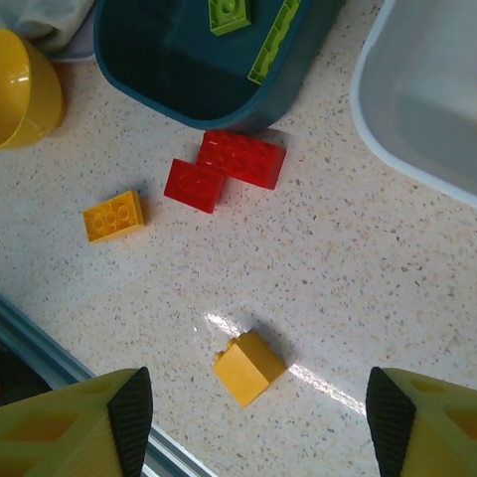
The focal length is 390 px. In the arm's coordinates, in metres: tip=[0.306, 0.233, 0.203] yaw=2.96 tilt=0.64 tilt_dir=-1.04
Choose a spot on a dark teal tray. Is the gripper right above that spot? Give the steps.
Dark teal tray: pixel (159, 54)
Going straight down, the gripper lands at: (380, 293)
Gap right in the picture ≈ -0.178 m
Gap up in the picture ≈ 0.200 m
Picture right, in the arm's axes = (cos(yaw), sin(yaw)) = (cos(2.96), sin(2.96)) = (-0.984, 0.181)
Picture up, in the arm's axes = (-sin(yaw), cos(yaw)) = (-0.181, -0.984)
Move = gap right × picture right + gap up × picture up = -0.178 × (-0.984, 0.181) + 0.200 × (-0.181, -0.984) = (0.139, -0.229) m
Target = tip + move = (0.306, 0.233) + (0.139, -0.229) = (0.445, 0.004) m
Length of the move = √(0.139² + (-0.229)²) = 0.268 m
Lined up (within 0.02 m)? 0.268 ≥ 0.02, so no
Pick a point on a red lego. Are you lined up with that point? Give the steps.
Red lego: pixel (247, 159)
Going straight down, the gripper lands at: (380, 293)
Gap right in the picture ≈ -0.089 m
Gap up in the picture ≈ 0.098 m
Picture right, in the arm's axes = (cos(yaw), sin(yaw)) = (cos(2.96), sin(2.96)) = (-0.984, 0.181)
Picture up, in the arm's axes = (-sin(yaw), cos(yaw)) = (-0.181, -0.984)
Move = gap right × picture right + gap up × picture up = -0.089 × (-0.984, 0.181) + 0.098 × (-0.181, -0.984) = (0.070, -0.113) m
Target = tip + move = (0.306, 0.233) + (0.070, -0.113) = (0.376, 0.120) m
Length of the move = √(0.070² + (-0.113)²) = 0.133 m
Lined up (within 0.02 m)? 0.133 ≥ 0.02, so no
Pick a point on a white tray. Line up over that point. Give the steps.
White tray: pixel (422, 114)
Going straight down, the gripper lands at: (380, 293)
Gap right in the picture ≈ 0.029 m
Gap up in the picture ≈ 0.116 m
Picture right, in the arm's axes = (cos(yaw), sin(yaw)) = (cos(2.96), sin(2.96)) = (-0.984, 0.181)
Picture up, in the arm's axes = (-sin(yaw), cos(yaw)) = (-0.181, -0.984)
Move = gap right × picture right + gap up × picture up = 0.029 × (-0.984, 0.181) + 0.116 × (-0.181, -0.984) = (-0.050, -0.109) m
Target = tip + move = (0.306, 0.233) + (-0.050, -0.109) = (0.256, 0.124) m
Length of the move = √((-0.050)² + (-0.109)²) = 0.120 m
Lined up before the move (within 0.02 m)? 0.120 ≥ 0.02, so no
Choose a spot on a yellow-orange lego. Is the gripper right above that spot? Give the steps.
Yellow-orange lego: pixel (115, 218)
Going straight down, the gripper lands at: (380, 293)
Gap right in the picture ≈ -0.222 m
Gap up in the picture ≈ 0.060 m
Picture right, in the arm's axes = (cos(yaw), sin(yaw)) = (cos(2.96), sin(2.96)) = (-0.984, 0.181)
Picture up, in the arm's axes = (-sin(yaw), cos(yaw)) = (-0.181, -0.984)
Move = gap right × picture right + gap up × picture up = -0.222 × (-0.984, 0.181) + 0.060 × (-0.181, -0.984) = (0.208, -0.099) m
Target = tip + move = (0.306, 0.233) + (0.208, -0.099) = (0.514, 0.134) m
Length of the move = √(0.208² + (-0.099)²) = 0.230 m
Lined up (within 0.02 m)? 0.230 ≥ 0.02, so no
